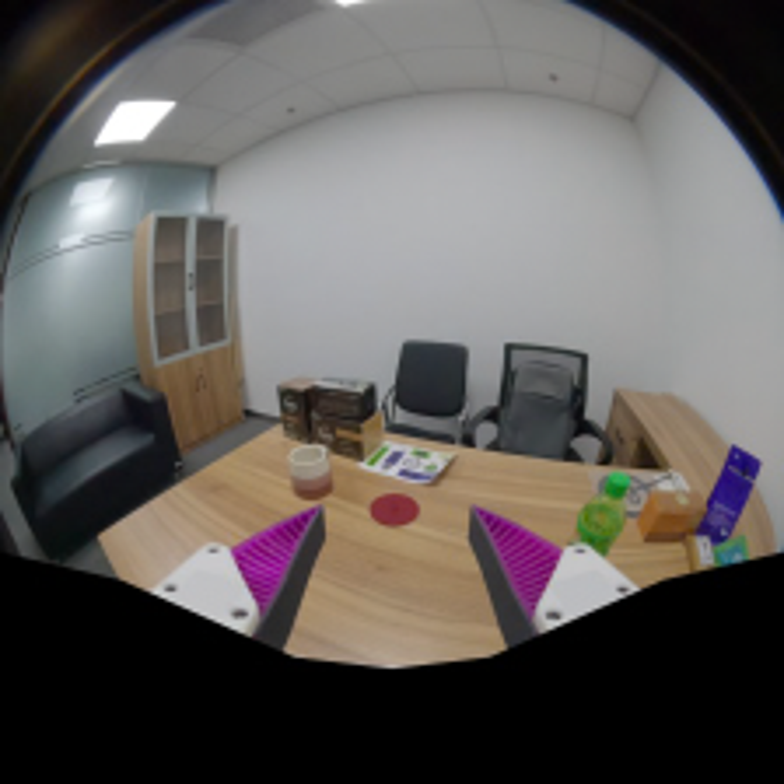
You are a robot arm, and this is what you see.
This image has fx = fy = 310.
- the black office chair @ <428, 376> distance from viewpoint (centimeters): 159.9
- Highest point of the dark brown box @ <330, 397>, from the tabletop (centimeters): 16.9
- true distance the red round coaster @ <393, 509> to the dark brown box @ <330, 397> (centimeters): 28.3
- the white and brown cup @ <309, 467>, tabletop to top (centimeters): 8.0
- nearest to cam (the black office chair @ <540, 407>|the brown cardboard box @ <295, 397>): brown cardboard box
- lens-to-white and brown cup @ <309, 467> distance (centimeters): 52.4
